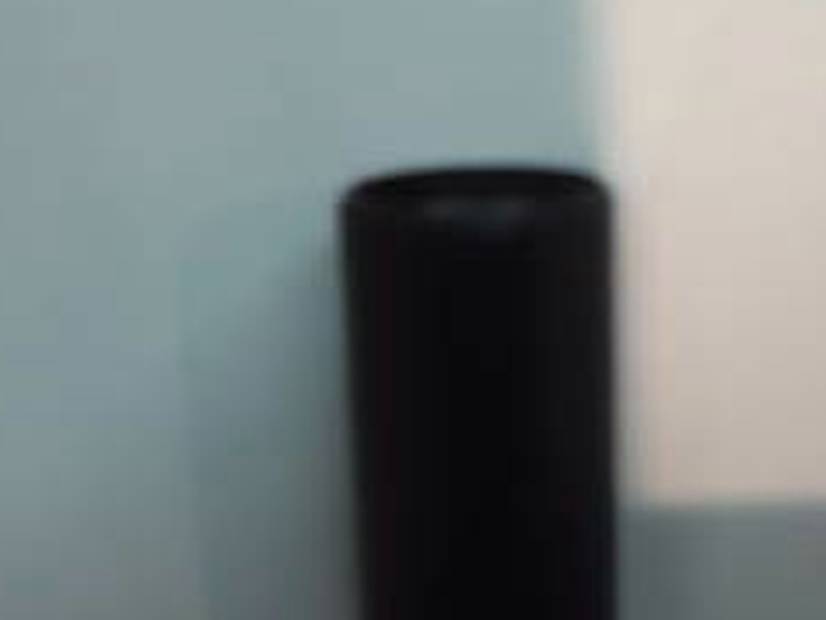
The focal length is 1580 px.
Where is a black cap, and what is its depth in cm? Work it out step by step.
Location: (474, 260)
Opposite edges: (357, 463), (609, 460)
Size in the image = √((609 - 357)² + (463 - 460)²) = 252 px
Actual size ≈ 1.3 cm
Depth = focal length · actual size / size in the image = 1580 · 1.3 / 252 = 8.2 cm
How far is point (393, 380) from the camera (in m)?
0.082
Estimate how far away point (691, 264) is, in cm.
9.1
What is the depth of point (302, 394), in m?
0.092
